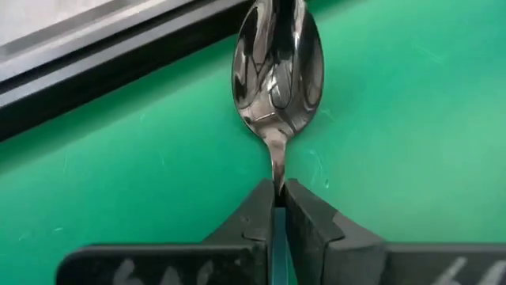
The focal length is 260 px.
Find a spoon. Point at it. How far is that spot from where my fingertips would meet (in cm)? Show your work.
Where the fingertips would meet: pixel (279, 189), depth ≈ 11.0 cm
Spoon: pixel (277, 79), depth ≈ 10.9 cm
Ahead = object depth − fingertip depth = 10.9 − 11.0 = -0.1 cm
Right of the fingertips ≈ -0.1 cm
Down from the fingertips ≈ -4.7 cm
Distance = √(ahead² + right² + down²) = √((-0.1)² + (-0.1)² + (-4.7)²) = 4.7 cm
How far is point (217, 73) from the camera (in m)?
0.132
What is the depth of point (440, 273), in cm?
3.6
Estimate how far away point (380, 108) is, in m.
0.123
